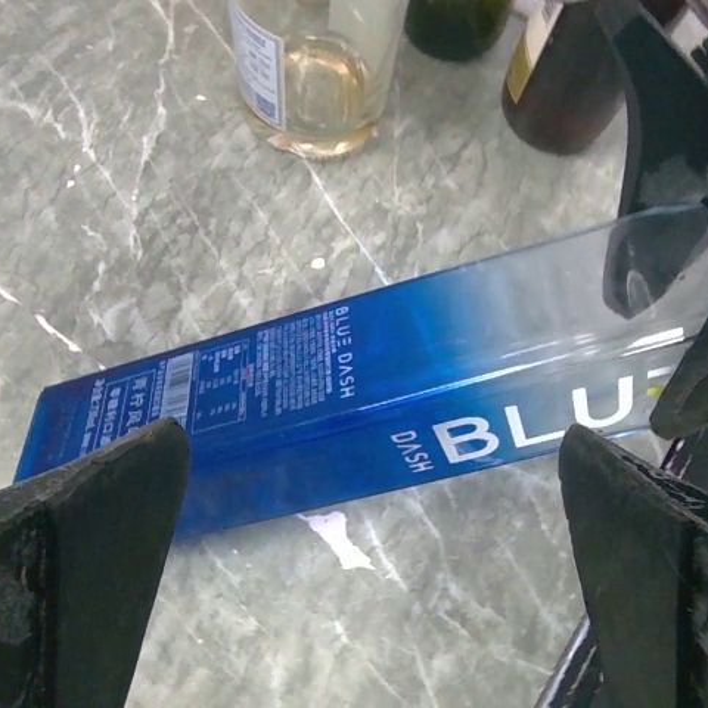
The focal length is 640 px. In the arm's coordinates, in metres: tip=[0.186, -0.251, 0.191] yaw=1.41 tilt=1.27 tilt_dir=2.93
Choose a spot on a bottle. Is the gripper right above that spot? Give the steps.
Bottle: at (453, 28)
Spot straight below the gripper: (336, 504)
Gap right in the picture ≈ 0.062 m
Gap up in the picture ≈ 0.309 m
Picture right, in the arm's axes = (cos(yaw), sin(yaw)) = (cos(1.41), sin(1.41)) = (0.160, 0.987)
Picture up, in the arm's axes = (-sin(yaw), cos(yaw)) = (-0.987, 0.160)
Move = gap right × picture right + gap up × picture up = 0.062 × (0.160, 0.987) + 0.309 × (-0.987, 0.160) = (-0.295, 0.111) m
Goal = tip + move = (0.186, -0.251) + (-0.295, 0.111) = (-0.109, -0.140) m
Distance to move = √((-0.295)² + 0.111²) = 0.315 m
Lined up (within 0.02 m)? 0.315 ≥ 0.02, so no
